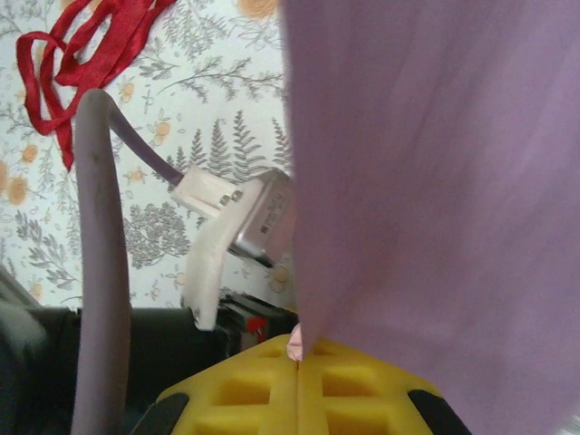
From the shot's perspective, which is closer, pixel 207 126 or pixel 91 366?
pixel 91 366

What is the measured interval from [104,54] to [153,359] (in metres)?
0.28

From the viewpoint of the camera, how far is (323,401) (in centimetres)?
6.0

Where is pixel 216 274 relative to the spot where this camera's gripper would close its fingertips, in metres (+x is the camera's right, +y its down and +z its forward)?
(-0.033, -0.012, 0.055)

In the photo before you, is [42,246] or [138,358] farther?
[42,246]

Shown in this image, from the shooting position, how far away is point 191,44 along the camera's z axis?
285 mm

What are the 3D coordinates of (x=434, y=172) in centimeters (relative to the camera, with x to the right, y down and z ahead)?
(7.4, -2.3, 18.4)

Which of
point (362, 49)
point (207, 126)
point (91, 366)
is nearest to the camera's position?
point (91, 366)

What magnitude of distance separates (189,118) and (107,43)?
11.2 cm

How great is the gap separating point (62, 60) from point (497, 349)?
16.28 inches

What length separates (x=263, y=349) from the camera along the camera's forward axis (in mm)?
81

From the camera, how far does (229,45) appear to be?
0.888ft

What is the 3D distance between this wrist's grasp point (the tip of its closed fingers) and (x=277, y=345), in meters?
0.01

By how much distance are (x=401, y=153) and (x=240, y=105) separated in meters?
0.13

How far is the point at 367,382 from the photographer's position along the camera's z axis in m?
0.07

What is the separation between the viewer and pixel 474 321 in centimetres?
17.8

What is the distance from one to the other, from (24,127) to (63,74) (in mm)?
87

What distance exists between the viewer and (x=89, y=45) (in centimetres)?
33.1

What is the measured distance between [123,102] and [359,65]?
0.23 metres

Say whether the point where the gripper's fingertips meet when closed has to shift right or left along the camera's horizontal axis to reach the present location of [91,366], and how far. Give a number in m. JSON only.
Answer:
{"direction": "left", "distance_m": 0.039}

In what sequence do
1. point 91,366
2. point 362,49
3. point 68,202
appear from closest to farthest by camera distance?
point 91,366 → point 362,49 → point 68,202

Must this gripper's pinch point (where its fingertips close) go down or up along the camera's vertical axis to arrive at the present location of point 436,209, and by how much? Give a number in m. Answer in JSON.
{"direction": "up", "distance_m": 0.039}

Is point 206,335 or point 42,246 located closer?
point 206,335

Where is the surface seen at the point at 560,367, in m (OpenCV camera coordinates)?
(0.124, 0.070, 0.162)

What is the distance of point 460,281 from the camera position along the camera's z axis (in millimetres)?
181

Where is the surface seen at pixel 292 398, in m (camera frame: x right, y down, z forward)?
(0.000, 0.032, 0.062)

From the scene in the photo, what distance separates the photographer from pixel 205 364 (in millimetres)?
145
